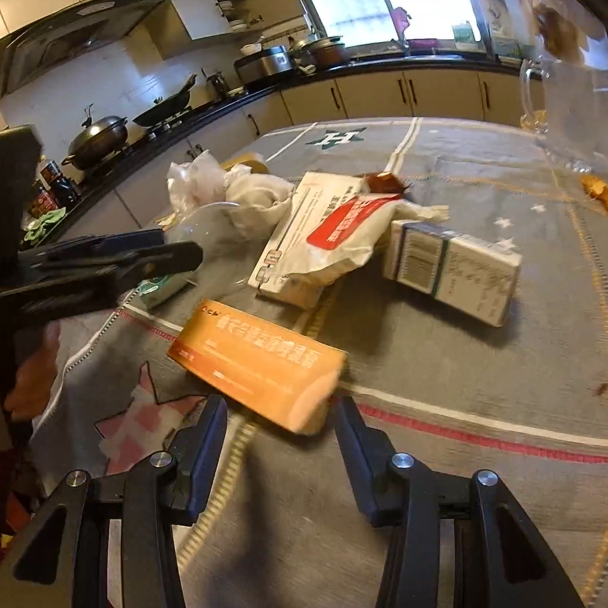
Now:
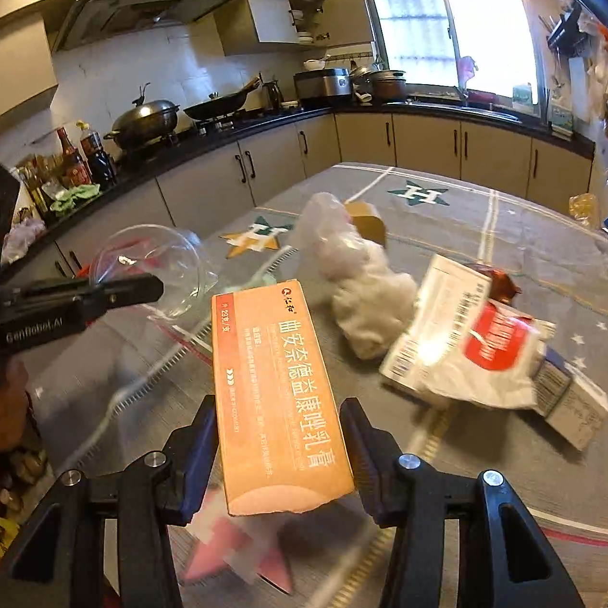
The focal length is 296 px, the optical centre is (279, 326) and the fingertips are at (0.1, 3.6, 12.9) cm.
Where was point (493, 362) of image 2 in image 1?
[336, 241]
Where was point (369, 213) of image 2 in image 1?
[250, 158]
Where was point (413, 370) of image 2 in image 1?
[272, 274]
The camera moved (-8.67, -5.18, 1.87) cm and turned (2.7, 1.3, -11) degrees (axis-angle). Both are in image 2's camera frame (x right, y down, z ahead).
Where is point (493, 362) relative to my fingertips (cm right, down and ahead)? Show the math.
Same point in image 1: (336, 241)
Lens distortion: too large to triangulate
Depth by eye ≈ 13.7 cm
Right of the camera ≈ 12.4 cm
Down from the camera ≈ 2.1 cm
Offset = (right, down, depth) − fingertips = (12.4, 2.1, 13.7) − (0.1, 3.6, 12.9) = (12.3, -1.5, 0.8) cm
Would the fingertips close on that exact spot? no
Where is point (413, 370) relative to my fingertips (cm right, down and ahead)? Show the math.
Same point in image 1: (272, 274)
Lens distortion: too large to triangulate
Depth by eye ≈ 17.7 cm
Right of the camera ≈ 8.7 cm
Down from the camera ≈ 2.9 cm
Offset = (right, down, depth) − fingertips = (8.7, 2.9, 17.7) − (0.1, 3.6, 12.9) = (8.6, -0.7, 4.8) cm
Would the fingertips close on that exact spot? no
